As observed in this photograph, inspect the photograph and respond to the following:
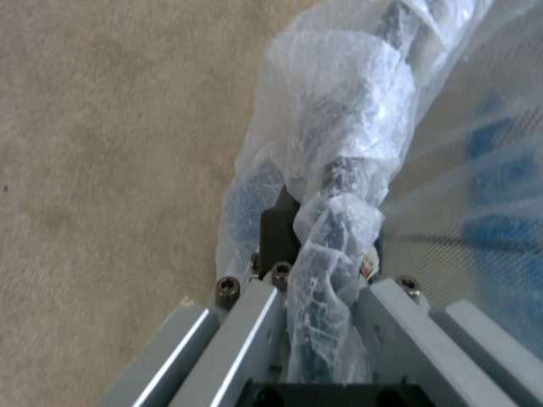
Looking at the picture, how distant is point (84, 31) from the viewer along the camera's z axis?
0.371 meters

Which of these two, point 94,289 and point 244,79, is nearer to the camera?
point 94,289

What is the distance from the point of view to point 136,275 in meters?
0.352

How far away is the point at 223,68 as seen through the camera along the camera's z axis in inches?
16.81

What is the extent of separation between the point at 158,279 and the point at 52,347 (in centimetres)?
12.5

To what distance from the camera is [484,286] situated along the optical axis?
0.205 metres

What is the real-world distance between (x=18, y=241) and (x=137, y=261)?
129 mm

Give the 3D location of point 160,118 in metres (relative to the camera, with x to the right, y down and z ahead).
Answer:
(-0.153, -0.093, 0.385)

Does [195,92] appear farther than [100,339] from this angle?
Yes

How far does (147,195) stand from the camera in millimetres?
367

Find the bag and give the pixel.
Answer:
(340,169)

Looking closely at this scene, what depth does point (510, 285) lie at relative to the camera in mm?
190

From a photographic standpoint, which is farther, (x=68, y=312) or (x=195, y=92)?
(x=195, y=92)

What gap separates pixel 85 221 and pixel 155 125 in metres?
0.127

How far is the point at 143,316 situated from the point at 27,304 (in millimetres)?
124

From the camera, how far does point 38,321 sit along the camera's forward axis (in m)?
0.314

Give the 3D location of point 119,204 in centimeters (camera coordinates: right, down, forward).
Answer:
(-19.5, -0.2, 35.5)

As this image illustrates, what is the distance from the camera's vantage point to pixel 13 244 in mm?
317
